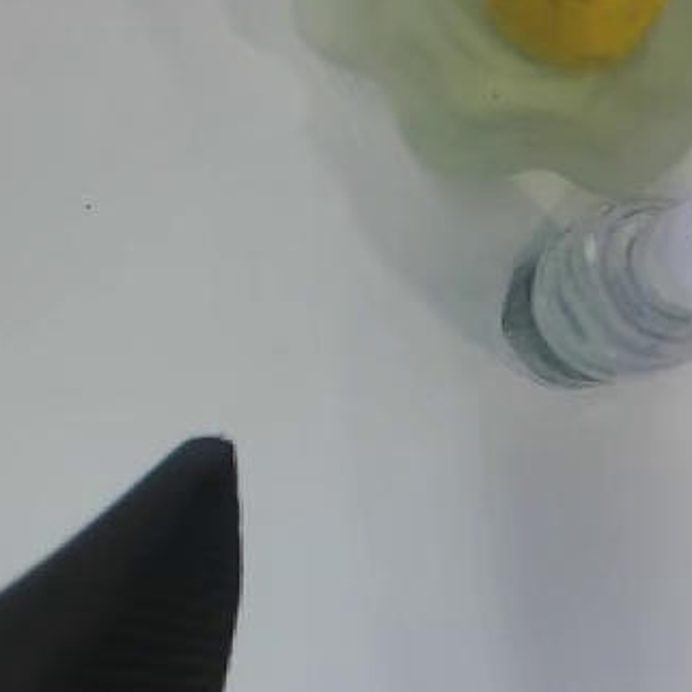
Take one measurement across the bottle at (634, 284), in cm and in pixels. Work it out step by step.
True size ≈ 5.3 cm
Edges: (615, 206), (656, 369)
Size in the image = √((656 - 615)² + (369 - 206)²) = 168 px
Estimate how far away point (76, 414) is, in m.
0.410
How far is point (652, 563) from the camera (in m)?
0.436
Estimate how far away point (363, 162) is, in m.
0.447
